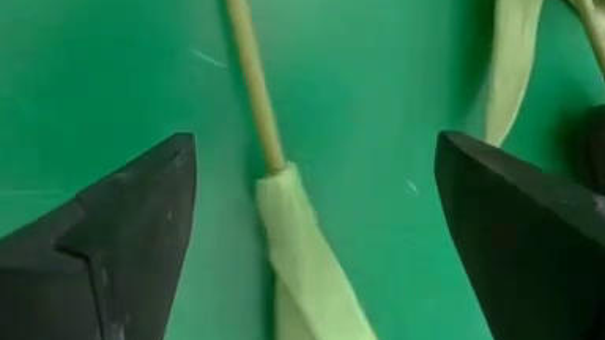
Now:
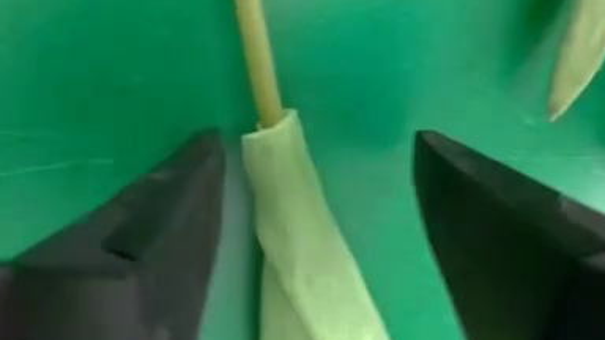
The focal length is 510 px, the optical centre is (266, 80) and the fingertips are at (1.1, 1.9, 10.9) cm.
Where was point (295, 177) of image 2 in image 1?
[298, 214]
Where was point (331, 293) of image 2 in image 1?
[331, 306]
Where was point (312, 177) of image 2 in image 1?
[311, 215]
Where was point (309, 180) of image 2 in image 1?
[309, 218]
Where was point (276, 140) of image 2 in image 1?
[282, 185]
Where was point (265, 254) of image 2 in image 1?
[277, 276]
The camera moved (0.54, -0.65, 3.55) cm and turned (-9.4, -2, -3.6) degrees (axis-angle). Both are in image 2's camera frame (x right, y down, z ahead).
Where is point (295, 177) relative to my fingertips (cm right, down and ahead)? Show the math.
Same point in image 1: (298, 214)
Lens distortion: small
With the camera's turn undone = (298, 214) rotated by (9.4, 2, 3.6) degrees = (309, 130)
Shift in y = 130 − 177 = -47 px
Pixels from centre = 130 − 80 = 50 px
Depth = (focal length × move down − pixels from centre × move ahead) / shift = (510 × (-0.65) − 50 × 3.55) / (-47) = (-331.5 − 177.5) / (-47) = -509 / (-47) = 10.8 cm
Right of the camera = (x − centre x) × depth / focal length = (295 − 266) × 10.8 / 510 = 0.6 cm
Down from the camera = (y − centre y) × depth / focal length = (177 − 80) × 10.8 / 510 = 2.1 cm
Offset = (right, down, depth) − fingertips = (0.6, 2.1, 10.8) − (1.1, 1.9, 10.9) = (-0.5, 0.2, -0.1) cm
Between the fingers? yes
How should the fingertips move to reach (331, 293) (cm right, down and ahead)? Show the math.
Same point in image 1: (331, 306)
Lens distortion: small
With the camera's turn undone = (331, 306) rotated by (9.4, 2, 3.6) degrees = (334, 217)
Shift in y = 217 − 293 = -76 px
Pixels from centre = 217 − 80 = 137 px
Depth = (focal length × move down − pixels from centre × move ahead) / shift = (510 × (-0.65) − 137 × 3.55) / (-76) = (-331.5 − 486.35) / (-76) = -817.85 / (-76) = 10.8 cm
Right of the camera = (x − centre x) × depth / focal length = (331 − 266) × 10.8 / 510 = 1.4 cm
Down from the camera = (y − centre y) × depth / focal length = (293 − 80) × 10.8 / 510 = 4.5 cm
Offset = (right, down, depth) − fingertips = (1.4, 4.5, 10.8) − (1.1, 1.9, 10.9) = (0.3, 2.6, -0.1) cm
Between the fingers? no
